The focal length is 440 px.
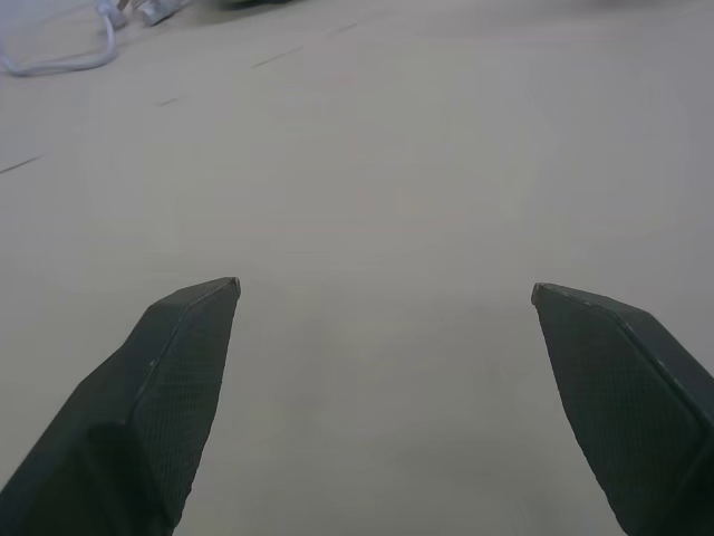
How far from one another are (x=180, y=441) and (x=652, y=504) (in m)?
0.07

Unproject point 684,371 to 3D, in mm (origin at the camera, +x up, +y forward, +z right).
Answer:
(-14, 61, 46)

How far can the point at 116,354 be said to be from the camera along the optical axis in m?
0.06

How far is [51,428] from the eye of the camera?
5.6cm

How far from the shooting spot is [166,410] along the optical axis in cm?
6.4

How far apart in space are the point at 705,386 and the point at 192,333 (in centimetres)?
7.6

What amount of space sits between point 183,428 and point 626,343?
71 millimetres

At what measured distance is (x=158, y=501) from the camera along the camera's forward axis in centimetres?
6.2

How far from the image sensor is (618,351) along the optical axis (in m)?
0.07

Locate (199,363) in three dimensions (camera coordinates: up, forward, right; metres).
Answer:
(-0.016, 0.076, -0.027)

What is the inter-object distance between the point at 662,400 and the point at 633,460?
0.01 m

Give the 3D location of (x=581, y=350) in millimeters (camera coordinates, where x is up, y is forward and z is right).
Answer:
(-15, 81, 42)

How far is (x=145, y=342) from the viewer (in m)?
0.07

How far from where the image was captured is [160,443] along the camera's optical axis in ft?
0.20

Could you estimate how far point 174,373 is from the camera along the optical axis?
6.7cm

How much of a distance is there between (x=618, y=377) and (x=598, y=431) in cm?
1.1

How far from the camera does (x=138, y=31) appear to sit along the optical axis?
1.517ft
